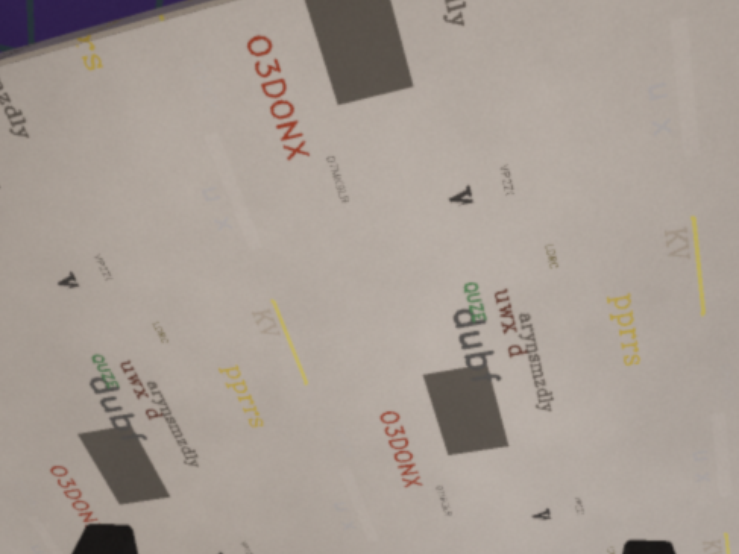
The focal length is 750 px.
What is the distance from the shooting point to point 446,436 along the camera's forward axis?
18.1cm

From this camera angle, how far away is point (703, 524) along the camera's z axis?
18.6 cm

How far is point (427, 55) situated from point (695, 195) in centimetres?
5.9

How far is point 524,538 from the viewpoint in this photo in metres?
0.20

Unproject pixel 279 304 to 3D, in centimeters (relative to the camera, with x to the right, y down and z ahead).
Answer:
(-2.0, 0.6, 16.8)

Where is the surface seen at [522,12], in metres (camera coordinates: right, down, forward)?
(0.027, -0.047, 0.132)

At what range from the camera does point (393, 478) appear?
0.624 ft

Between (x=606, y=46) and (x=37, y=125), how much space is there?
0.11 metres

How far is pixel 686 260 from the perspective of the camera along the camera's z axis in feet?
0.50

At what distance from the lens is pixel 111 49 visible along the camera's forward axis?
144 mm

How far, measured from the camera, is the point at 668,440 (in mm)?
174

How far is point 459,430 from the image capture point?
0.591 ft

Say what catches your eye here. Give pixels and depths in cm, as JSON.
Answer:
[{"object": "book", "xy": [390, 267], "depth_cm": 16.0}]
